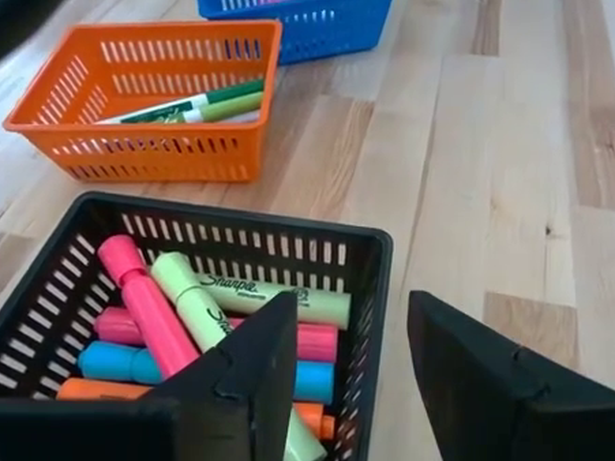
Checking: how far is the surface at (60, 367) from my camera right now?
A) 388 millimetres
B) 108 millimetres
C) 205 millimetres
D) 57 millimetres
C)
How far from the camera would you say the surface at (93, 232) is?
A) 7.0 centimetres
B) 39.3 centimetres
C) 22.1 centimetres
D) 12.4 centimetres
C)
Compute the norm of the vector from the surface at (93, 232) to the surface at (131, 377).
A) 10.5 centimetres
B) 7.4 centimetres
B)
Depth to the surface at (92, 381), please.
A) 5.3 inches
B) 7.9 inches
B)
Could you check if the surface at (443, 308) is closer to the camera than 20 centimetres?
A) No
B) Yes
B)
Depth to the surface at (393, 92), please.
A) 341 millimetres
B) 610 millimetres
A)
